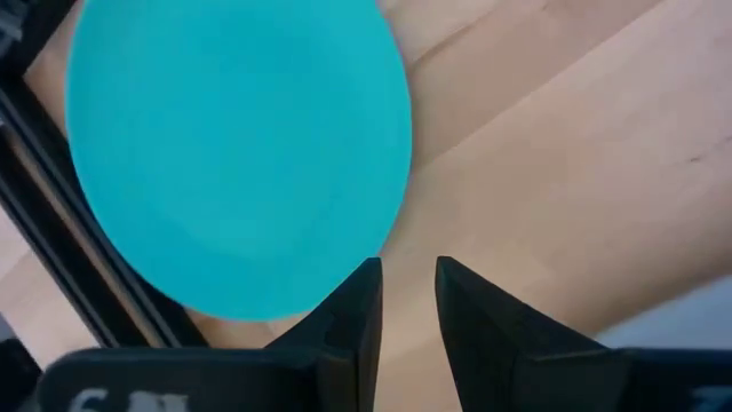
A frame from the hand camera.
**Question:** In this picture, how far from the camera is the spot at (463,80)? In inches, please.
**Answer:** 8.2 in

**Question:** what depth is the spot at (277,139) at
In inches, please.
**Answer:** 9.6 in

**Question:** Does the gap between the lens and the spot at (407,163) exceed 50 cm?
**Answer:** no

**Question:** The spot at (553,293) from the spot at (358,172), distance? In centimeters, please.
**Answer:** 13.6 cm

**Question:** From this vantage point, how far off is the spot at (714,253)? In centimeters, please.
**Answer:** 19.0 cm

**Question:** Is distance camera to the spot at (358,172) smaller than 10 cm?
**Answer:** no

